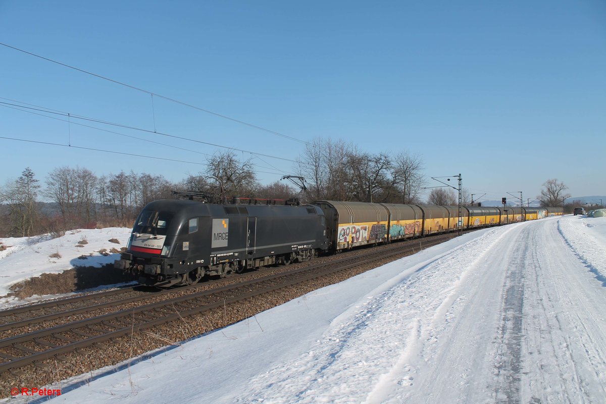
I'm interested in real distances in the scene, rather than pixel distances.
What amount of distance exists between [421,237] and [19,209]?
4104 cm

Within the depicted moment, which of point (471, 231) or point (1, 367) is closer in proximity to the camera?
point (1, 367)

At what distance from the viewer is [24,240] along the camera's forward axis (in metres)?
22.7

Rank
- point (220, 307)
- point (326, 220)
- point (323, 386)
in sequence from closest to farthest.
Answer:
point (323, 386)
point (220, 307)
point (326, 220)

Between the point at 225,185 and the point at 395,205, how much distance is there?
16.2 m

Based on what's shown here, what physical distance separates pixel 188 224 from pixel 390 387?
10.1m

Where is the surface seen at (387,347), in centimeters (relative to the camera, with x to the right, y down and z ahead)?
(120, 209, 512)

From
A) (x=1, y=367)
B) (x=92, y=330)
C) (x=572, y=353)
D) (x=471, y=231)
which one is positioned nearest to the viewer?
(x=572, y=353)

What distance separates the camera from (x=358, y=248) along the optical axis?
1097 inches

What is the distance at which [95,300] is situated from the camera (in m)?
11.5

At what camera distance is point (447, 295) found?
26.7 feet

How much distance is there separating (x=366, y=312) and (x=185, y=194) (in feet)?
31.3

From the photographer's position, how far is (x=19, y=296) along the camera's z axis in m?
12.4

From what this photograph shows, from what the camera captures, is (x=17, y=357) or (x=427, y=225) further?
(x=427, y=225)

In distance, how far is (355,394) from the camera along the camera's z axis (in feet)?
12.5

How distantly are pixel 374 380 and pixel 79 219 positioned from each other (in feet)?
123

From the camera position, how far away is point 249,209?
50.8ft

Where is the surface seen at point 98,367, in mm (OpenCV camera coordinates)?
(-3951, 3199, 6914)

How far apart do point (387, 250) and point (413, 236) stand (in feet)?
32.9

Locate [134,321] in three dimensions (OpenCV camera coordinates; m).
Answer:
(-4.30, 3.06, 9.12)

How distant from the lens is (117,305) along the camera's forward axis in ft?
35.3

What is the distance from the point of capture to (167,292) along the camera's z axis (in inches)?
488

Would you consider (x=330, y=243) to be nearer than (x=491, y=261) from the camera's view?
No
